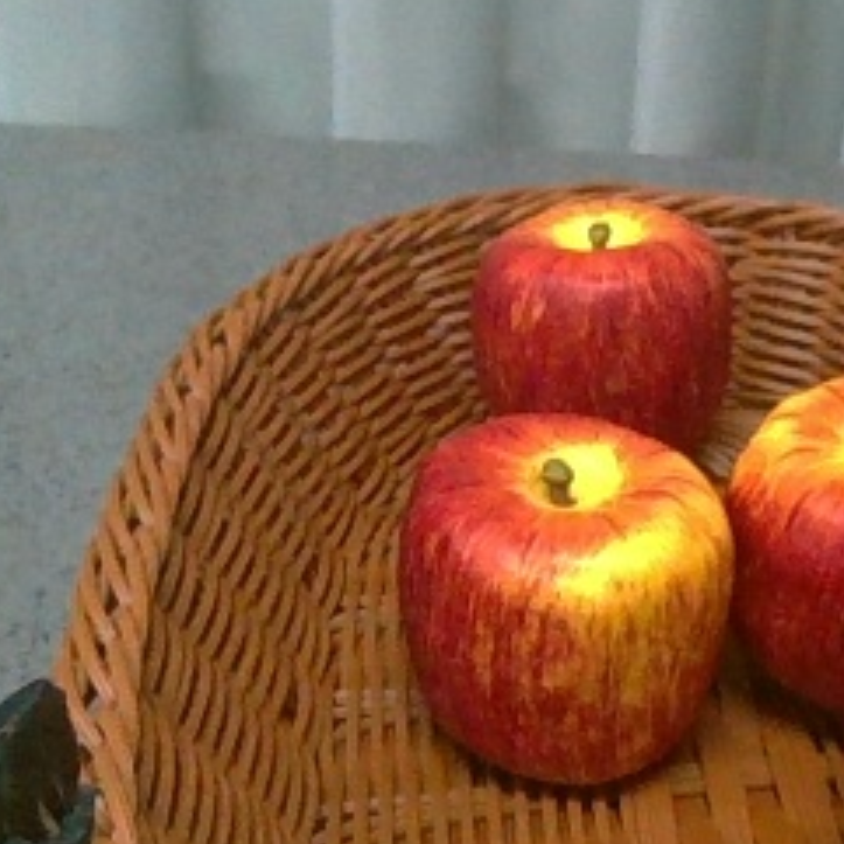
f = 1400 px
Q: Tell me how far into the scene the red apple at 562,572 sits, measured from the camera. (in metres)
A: The estimated depth of the red apple at 562,572 from the camera is 0.26 metres.
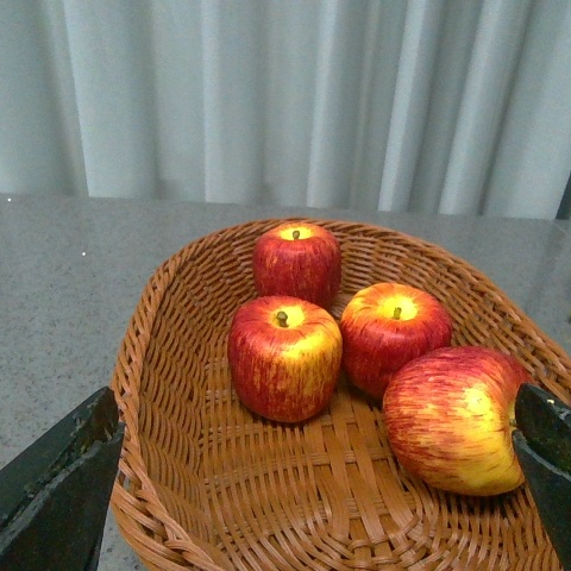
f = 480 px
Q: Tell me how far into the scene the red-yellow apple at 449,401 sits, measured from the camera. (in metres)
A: The estimated depth of the red-yellow apple at 449,401 from the camera is 0.22 metres.
